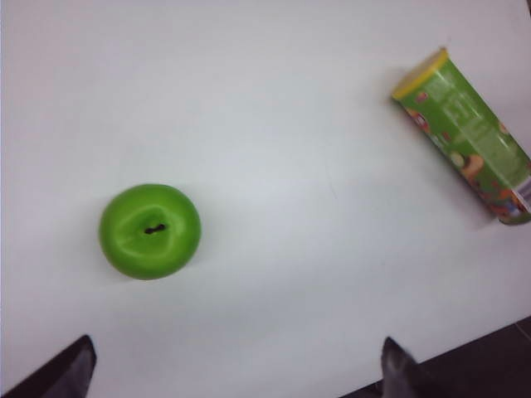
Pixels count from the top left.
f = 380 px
(1) How far are the fingers' ends from the apple?
Solution: around 21.8 cm
(2) Please report the left/right offset of the can from the gripper.
Solution: right 21.7 cm
(3) Does the TCP fall short of the can after 60 cm along its heading? (Y/N)
Solution: N
